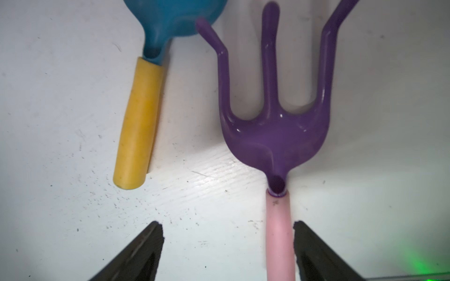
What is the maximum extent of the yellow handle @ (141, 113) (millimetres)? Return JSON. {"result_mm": 97}
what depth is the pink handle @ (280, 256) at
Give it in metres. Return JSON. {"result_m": 0.126}
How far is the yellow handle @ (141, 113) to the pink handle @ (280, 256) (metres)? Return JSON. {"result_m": 0.148}
